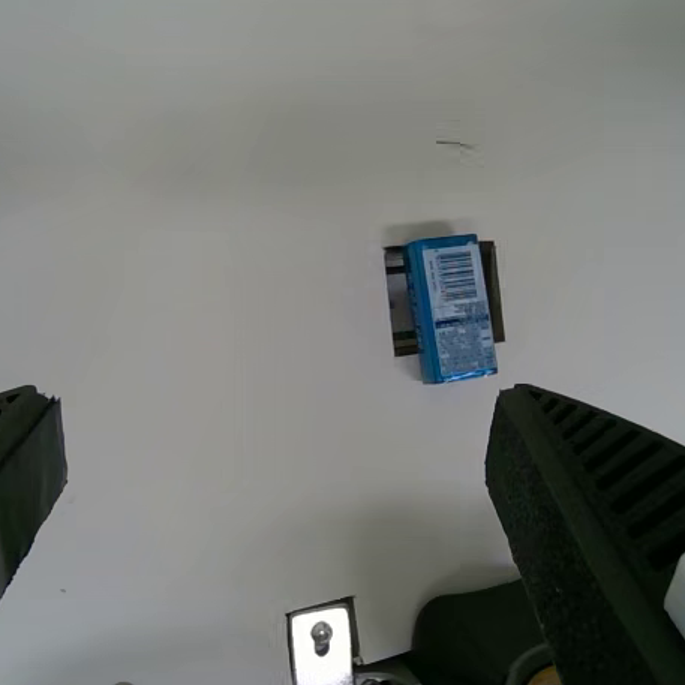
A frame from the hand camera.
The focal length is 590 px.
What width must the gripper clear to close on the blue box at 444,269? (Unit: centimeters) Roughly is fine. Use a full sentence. In reality, the blue box at 444,269 is 4 centimeters wide.
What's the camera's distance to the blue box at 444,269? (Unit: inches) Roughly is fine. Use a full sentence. In camera coordinates, the blue box at 444,269 has a depth of 12 inches.
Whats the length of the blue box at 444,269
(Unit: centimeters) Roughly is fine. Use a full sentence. Measured along its longest side, the blue box at 444,269 is about 7 centimeters.
